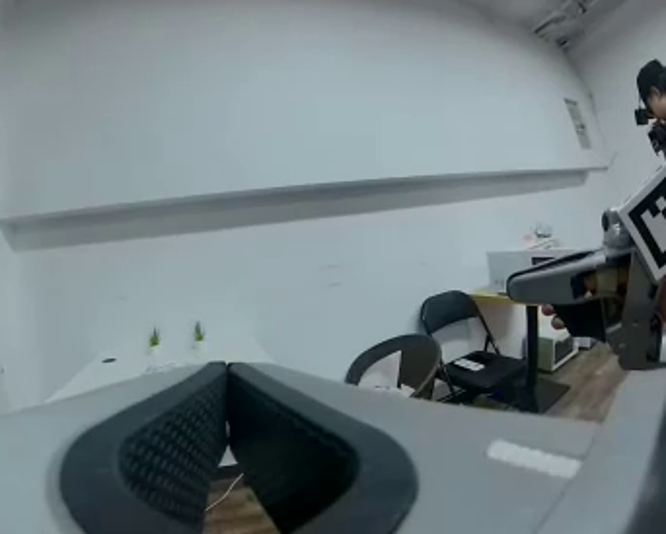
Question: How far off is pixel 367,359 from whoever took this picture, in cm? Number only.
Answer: 171.7

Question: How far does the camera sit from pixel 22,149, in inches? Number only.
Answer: 32.0

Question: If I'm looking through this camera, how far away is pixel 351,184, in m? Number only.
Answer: 1.655

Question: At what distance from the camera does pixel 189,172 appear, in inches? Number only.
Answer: 47.2

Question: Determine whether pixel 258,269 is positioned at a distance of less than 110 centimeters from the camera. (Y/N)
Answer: N

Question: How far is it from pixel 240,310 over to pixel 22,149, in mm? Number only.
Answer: 1427

